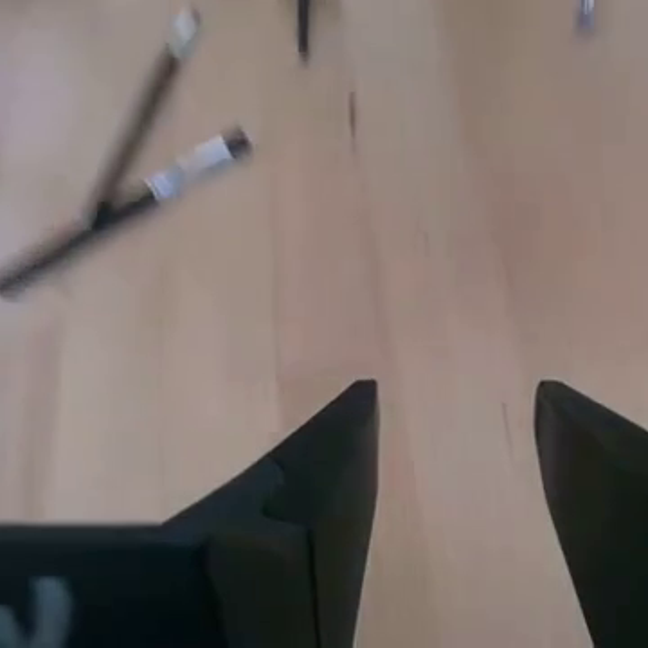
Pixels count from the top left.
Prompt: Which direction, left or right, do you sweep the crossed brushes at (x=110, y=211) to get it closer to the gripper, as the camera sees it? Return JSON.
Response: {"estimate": "right"}

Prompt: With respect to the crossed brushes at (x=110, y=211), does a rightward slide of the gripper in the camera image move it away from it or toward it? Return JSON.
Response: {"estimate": "away from it"}

